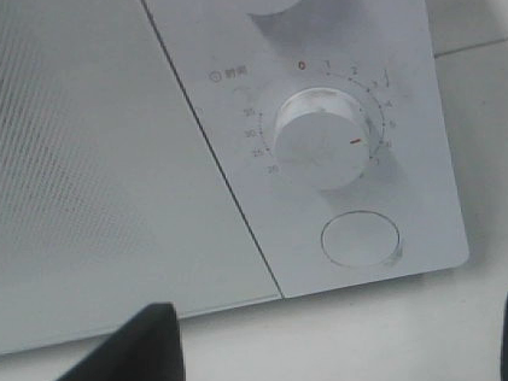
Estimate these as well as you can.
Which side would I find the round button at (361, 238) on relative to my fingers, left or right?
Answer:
Going by the photo, right.
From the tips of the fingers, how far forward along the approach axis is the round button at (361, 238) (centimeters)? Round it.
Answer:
14 cm along the approach axis.
